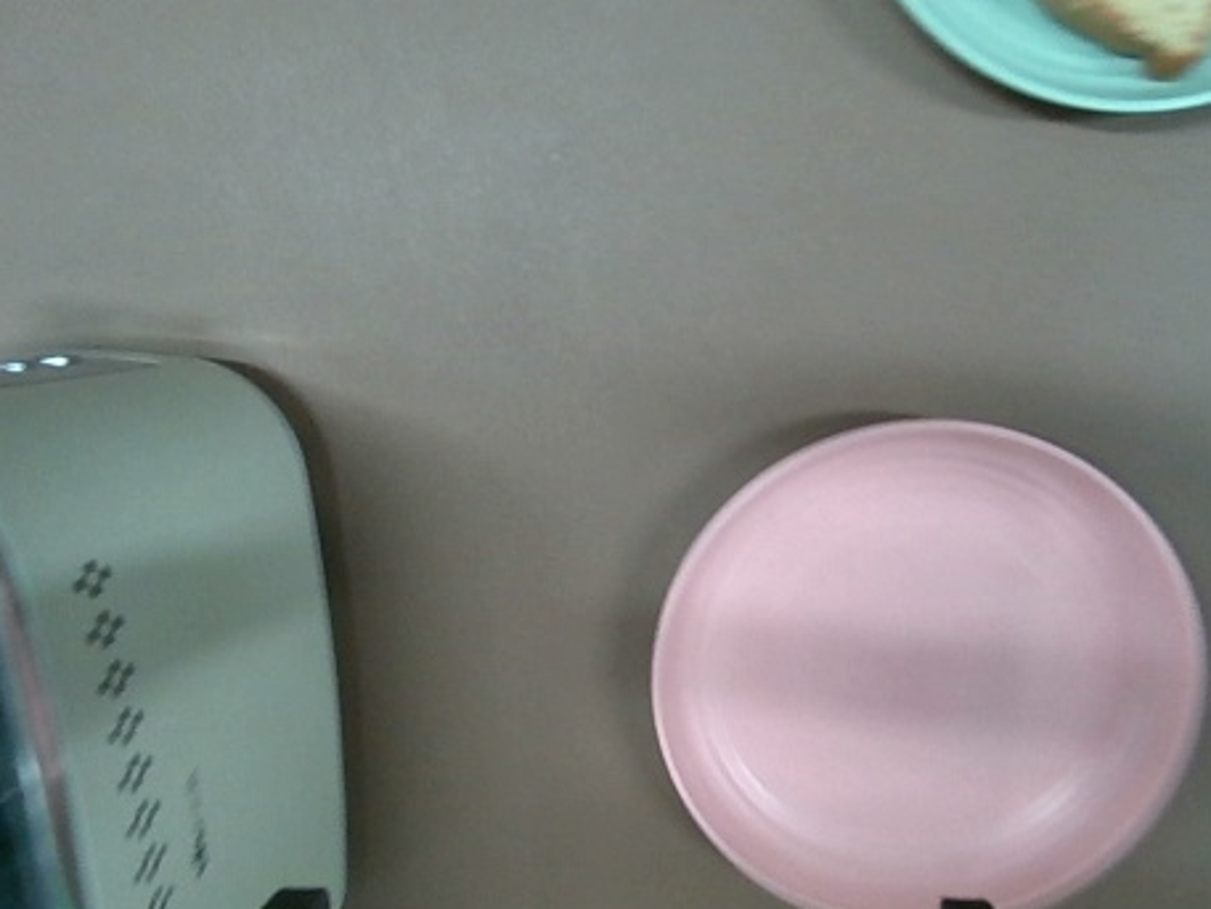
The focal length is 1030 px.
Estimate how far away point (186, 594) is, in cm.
29.0
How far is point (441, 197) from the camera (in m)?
0.363
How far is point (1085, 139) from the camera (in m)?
0.347
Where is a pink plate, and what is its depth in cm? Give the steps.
Position in the image: (931, 674)
Edges: (659, 720), (1202, 627)
Size in the image = sqrt((1202 - 659)^2 + (720 - 627)^2) = 551 px
Real size ≈ 20.4 cm
Distance from the camera = focal length * real size / size in the image = 1030 * 20.4 / 551 = 38.1 cm
